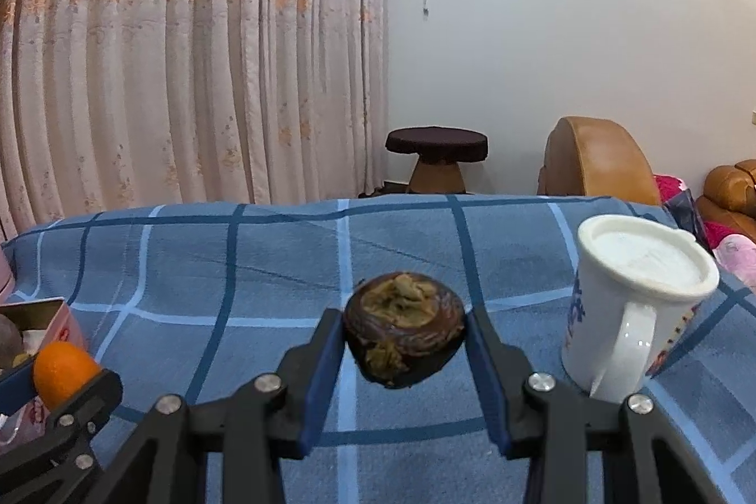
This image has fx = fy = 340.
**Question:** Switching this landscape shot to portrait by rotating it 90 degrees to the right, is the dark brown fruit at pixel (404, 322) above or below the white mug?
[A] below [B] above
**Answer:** [B] above

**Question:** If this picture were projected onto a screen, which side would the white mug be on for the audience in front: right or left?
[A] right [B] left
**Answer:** [A] right

